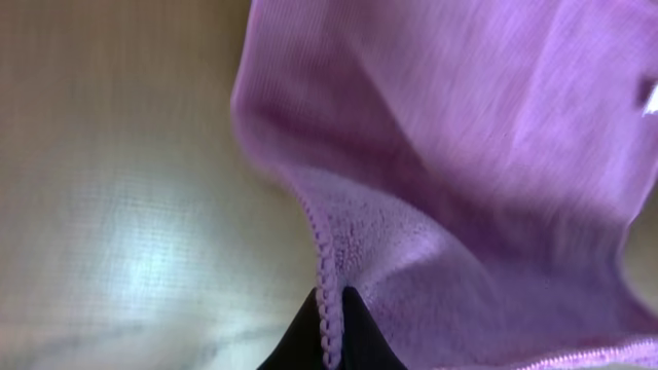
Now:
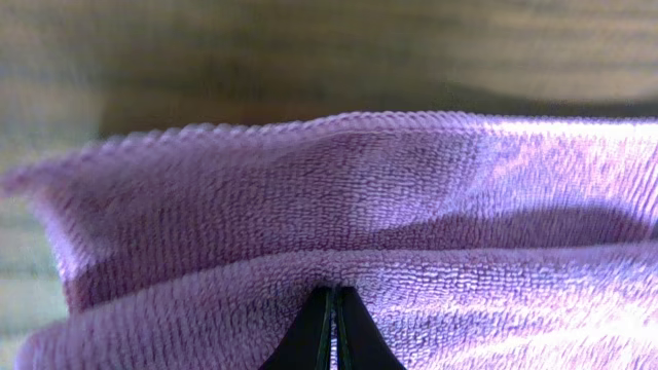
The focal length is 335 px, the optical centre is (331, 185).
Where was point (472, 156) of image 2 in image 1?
out of view
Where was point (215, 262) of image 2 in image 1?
out of view
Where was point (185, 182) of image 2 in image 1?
out of view
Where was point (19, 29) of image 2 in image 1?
out of view
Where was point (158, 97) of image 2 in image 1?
out of view
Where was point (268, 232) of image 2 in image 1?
out of view
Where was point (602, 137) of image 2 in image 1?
out of view
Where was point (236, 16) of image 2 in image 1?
out of view
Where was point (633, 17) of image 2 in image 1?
out of view
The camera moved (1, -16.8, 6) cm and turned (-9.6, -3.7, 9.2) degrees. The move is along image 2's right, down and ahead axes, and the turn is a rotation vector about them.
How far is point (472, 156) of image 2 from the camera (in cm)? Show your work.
Match in image 1: out of view, so can't triangulate
Estimated depth ~ 8.8 cm
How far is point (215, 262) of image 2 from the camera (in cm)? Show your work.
Match in image 1: out of view, so can't triangulate
Estimated depth ~ 8.2 cm
